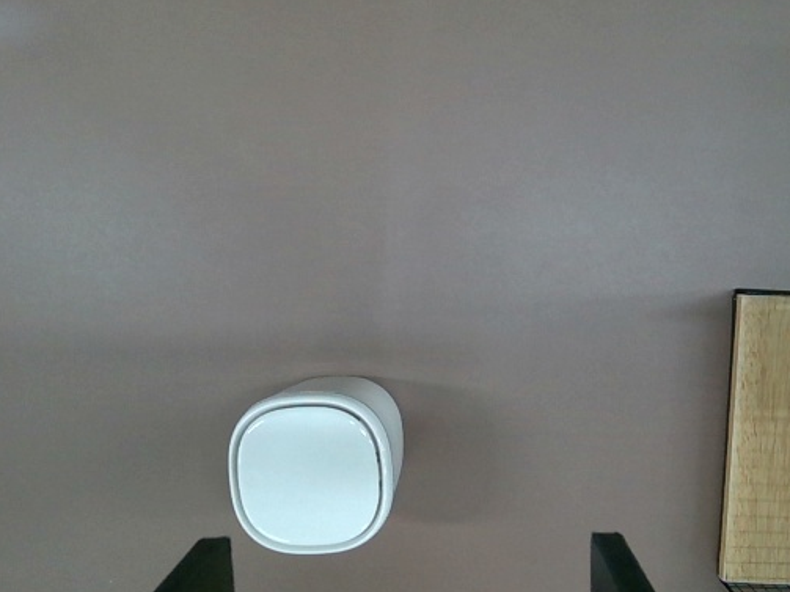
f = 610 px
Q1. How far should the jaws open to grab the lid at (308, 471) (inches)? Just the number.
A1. 4.7

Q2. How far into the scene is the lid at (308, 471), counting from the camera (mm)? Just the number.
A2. 483

